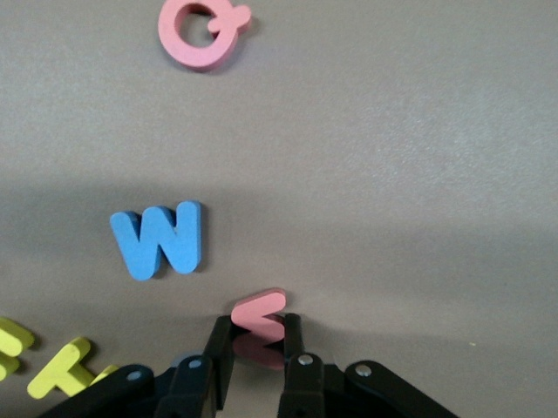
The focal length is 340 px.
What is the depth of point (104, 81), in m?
0.148
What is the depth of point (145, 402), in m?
0.104
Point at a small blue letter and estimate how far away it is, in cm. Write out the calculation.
Position in the image: (179, 239)
Edges: (119, 248), (200, 235)
Size in the image = √((200 − 119)² + (248 − 235)²) = 82 px
True size ≈ 3.6 cm
Distance from the camera = focal length × true size ÷ size in the image = 340 × 3.6 ÷ 82 = 14.9 cm
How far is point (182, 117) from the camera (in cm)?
15.0
